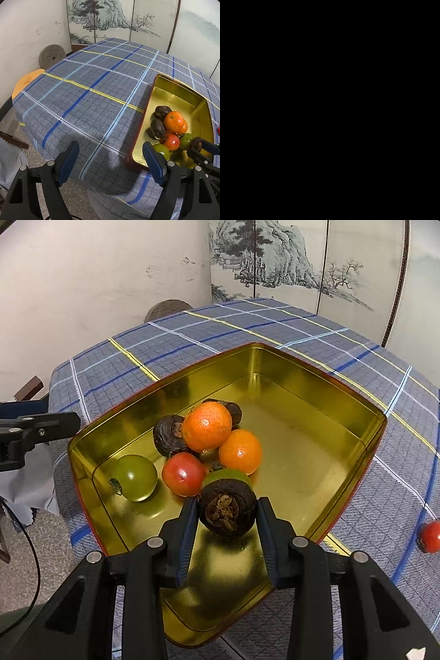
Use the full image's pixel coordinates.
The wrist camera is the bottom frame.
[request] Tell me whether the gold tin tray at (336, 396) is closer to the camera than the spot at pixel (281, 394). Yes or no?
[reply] Yes.
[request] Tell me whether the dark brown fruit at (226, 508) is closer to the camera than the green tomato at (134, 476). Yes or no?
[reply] Yes.
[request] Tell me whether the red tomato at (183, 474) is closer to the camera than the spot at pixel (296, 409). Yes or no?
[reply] Yes.
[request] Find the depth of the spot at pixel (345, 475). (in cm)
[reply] 16.5
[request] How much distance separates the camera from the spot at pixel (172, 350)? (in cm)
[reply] 33.0
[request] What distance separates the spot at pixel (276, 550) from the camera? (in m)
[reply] 0.072
